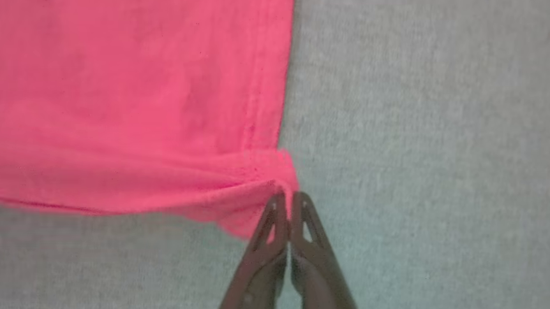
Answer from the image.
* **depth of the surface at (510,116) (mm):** 168
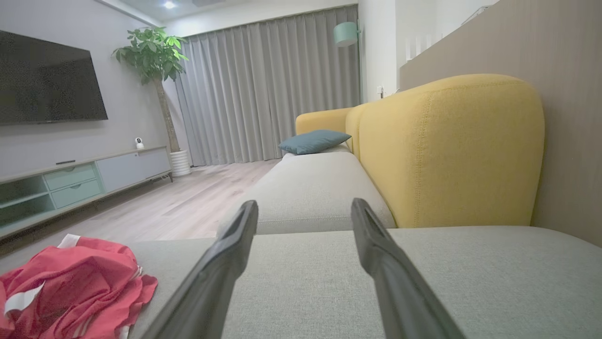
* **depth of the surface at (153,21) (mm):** 3339
